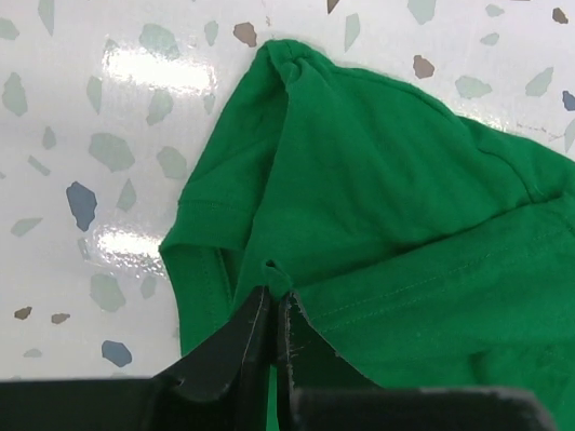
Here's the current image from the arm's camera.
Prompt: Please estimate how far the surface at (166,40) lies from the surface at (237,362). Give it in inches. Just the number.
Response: 5.7

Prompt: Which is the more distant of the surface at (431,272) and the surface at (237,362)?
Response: surface at (431,272)

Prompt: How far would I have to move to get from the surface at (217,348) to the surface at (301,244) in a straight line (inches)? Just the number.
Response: 4.1

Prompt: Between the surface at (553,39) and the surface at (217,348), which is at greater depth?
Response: surface at (553,39)

